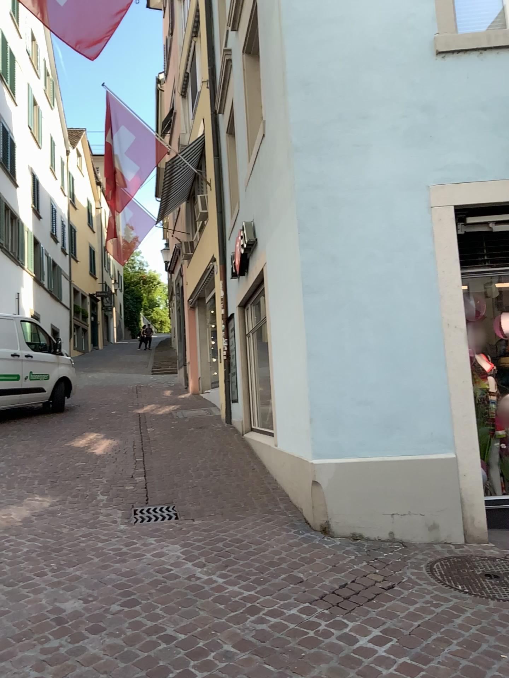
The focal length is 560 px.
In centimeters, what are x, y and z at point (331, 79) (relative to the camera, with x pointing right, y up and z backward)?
(61, 206, -451)

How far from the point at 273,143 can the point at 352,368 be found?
1.98 meters

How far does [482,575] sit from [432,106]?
11.1 feet

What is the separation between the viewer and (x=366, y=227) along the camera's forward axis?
434cm

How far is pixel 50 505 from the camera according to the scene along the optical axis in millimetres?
4793

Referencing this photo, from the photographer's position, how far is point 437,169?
4.37m

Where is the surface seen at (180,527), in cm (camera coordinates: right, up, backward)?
(-56, -140, -417)

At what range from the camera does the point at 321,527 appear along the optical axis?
4195 millimetres

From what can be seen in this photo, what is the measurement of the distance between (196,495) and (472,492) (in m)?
2.28

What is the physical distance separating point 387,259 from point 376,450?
4.72ft

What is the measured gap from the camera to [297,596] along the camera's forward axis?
119 inches

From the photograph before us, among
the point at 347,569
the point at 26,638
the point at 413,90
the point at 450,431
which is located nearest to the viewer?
the point at 26,638

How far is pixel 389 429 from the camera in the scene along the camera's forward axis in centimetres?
417

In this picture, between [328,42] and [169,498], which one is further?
[169,498]

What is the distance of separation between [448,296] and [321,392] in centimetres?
119

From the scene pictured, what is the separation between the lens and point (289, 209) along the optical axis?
14.7ft

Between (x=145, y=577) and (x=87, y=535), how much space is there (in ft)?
3.09

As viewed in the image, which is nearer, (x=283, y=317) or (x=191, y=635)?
(x=191, y=635)

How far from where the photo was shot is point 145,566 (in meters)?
3.43

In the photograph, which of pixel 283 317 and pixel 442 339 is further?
pixel 283 317

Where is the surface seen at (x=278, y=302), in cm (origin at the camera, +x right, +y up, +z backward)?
(20, 31, -490)

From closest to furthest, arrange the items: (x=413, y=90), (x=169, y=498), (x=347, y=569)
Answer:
(x=347, y=569) → (x=413, y=90) → (x=169, y=498)

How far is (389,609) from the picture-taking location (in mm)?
2893
